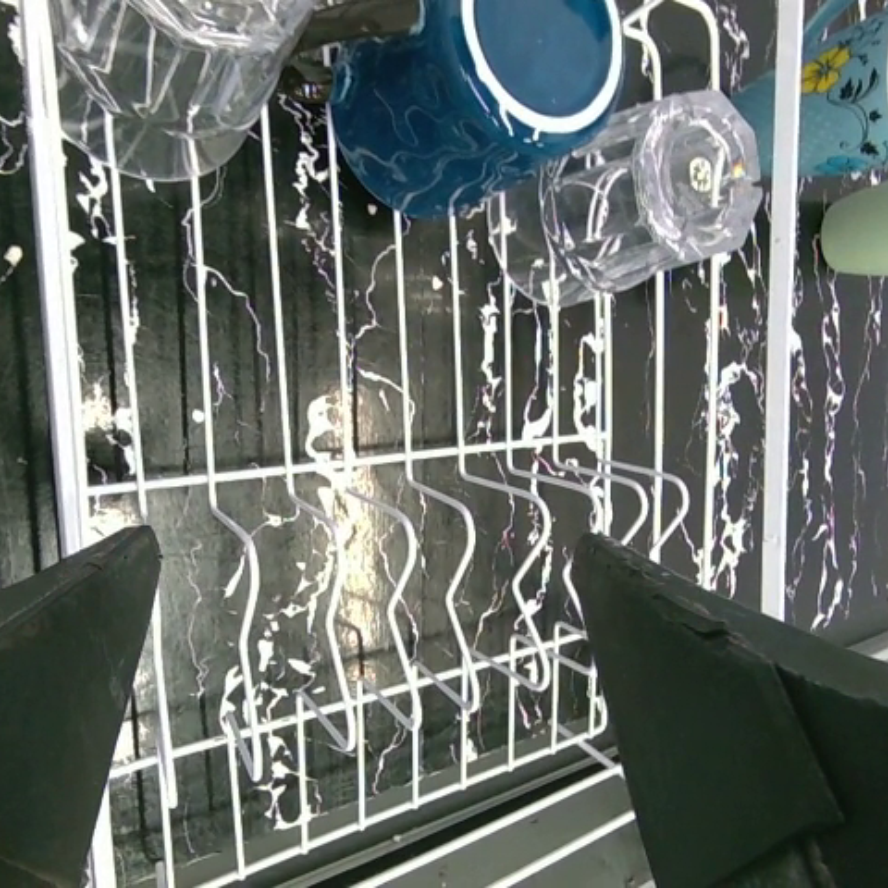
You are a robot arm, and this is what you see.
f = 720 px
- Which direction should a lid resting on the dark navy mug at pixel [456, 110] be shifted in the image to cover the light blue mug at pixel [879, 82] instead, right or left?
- right
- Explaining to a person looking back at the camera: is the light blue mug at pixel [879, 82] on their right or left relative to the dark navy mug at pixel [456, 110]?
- left
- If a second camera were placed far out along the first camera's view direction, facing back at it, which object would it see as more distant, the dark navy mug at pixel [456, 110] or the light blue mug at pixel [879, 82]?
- the dark navy mug
